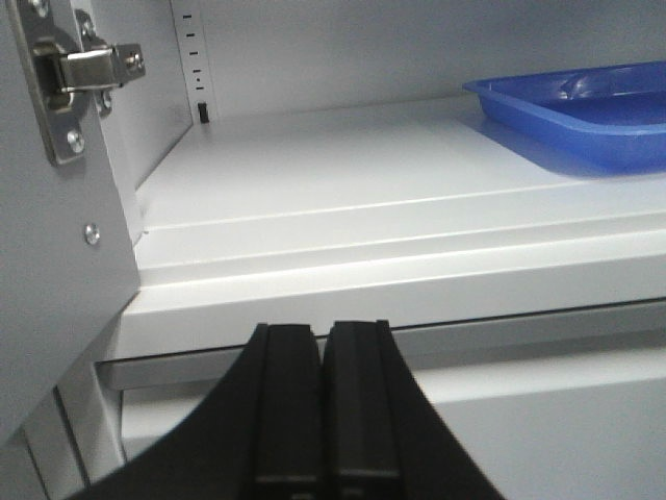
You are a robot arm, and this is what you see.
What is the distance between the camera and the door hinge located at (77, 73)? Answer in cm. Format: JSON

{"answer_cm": 19.3}

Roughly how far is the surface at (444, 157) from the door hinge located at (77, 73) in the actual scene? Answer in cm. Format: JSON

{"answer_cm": 26.6}

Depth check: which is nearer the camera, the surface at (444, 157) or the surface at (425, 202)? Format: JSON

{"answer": "surface at (425, 202)"}

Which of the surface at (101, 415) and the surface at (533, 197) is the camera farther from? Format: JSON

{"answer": "surface at (533, 197)"}

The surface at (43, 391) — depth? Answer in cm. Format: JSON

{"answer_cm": 17.0}

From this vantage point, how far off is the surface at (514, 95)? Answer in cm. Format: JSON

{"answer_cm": 52.7}

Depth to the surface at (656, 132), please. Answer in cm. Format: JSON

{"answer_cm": 28.8}

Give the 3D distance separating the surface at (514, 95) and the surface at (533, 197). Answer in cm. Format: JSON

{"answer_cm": 27.0}

